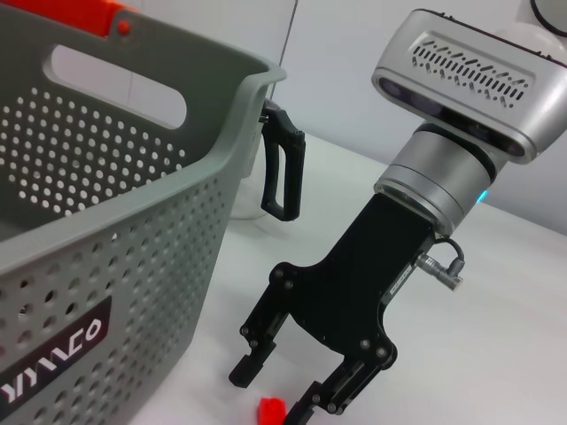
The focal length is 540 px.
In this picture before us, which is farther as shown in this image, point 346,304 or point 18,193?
point 18,193

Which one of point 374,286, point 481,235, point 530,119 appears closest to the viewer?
point 530,119

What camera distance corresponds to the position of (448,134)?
289 mm

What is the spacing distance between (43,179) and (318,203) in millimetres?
342

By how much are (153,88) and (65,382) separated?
1.640ft

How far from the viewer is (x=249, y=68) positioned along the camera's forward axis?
313 mm

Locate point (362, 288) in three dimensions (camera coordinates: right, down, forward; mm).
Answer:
(45, 39, 289)

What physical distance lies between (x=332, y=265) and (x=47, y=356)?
157mm

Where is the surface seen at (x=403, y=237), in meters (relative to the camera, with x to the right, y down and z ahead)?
(0.067, 0.012, 0.287)

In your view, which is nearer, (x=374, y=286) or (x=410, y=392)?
(x=374, y=286)

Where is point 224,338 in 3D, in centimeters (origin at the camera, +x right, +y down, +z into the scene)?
(-3.8, 8.8, 38.5)

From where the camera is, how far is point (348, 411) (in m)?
0.354

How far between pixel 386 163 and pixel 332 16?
0.254m

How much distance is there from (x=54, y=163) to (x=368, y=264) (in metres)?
0.241

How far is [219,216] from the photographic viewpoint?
0.977ft

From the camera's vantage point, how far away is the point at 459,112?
0.261 meters

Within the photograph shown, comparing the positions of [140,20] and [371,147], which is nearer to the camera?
[140,20]

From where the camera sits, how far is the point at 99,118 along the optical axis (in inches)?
14.59

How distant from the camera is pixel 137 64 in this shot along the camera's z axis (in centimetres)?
35.0

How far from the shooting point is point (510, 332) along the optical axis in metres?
0.504

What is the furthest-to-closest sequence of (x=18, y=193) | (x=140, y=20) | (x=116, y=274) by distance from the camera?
(x=18, y=193) > (x=140, y=20) > (x=116, y=274)

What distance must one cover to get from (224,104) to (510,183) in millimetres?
669

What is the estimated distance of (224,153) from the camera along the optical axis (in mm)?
250
